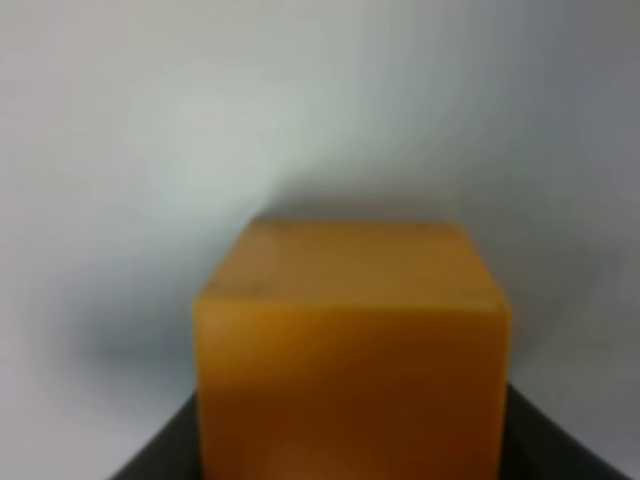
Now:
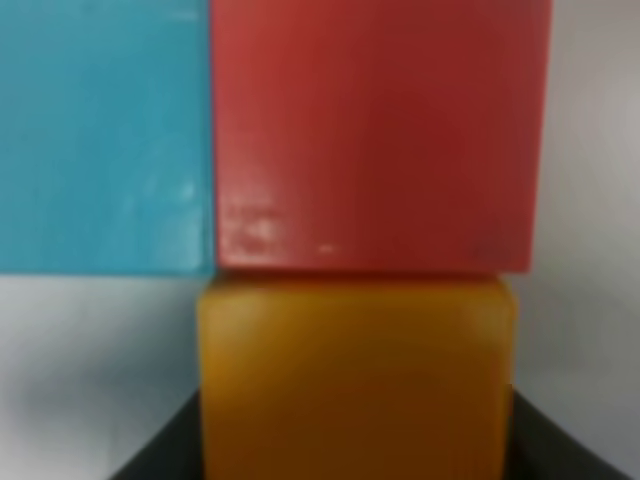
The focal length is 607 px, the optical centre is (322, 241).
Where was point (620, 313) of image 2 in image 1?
out of view
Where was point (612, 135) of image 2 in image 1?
out of view
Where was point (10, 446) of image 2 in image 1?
out of view
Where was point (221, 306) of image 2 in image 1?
moved
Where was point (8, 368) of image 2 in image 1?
out of view
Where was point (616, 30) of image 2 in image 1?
out of view
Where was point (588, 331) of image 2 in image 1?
out of view
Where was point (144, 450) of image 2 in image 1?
on the gripper
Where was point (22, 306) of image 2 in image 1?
out of view
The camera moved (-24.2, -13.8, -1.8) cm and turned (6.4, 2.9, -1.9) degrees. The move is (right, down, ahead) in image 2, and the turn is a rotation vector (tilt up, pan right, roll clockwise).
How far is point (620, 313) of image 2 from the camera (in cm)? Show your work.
Same point in image 1: out of view, so can't triangulate
Depth ~ 12.0 cm
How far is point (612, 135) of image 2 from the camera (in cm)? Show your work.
Same point in image 1: out of view, so can't triangulate
Depth ~ 11.3 cm
